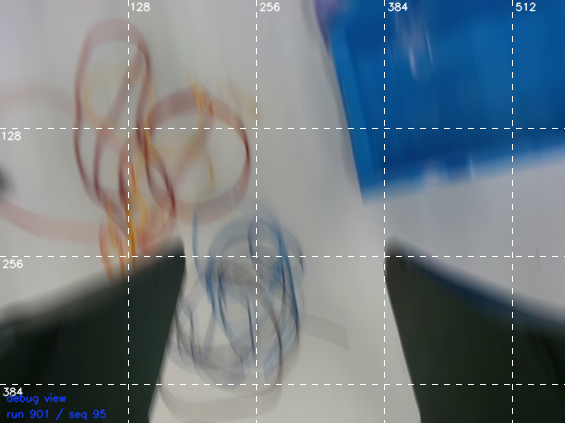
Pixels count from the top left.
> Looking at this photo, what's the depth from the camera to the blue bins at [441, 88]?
32.6 cm
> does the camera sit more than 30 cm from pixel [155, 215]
yes
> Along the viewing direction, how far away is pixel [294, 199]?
37.0 cm
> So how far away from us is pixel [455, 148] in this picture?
32.4 cm
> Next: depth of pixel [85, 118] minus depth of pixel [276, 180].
5.9 cm
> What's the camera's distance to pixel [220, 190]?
39.1 cm
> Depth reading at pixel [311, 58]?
35.9 cm
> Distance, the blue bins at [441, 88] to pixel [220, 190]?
25.0 cm
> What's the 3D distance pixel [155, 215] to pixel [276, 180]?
15.5 cm
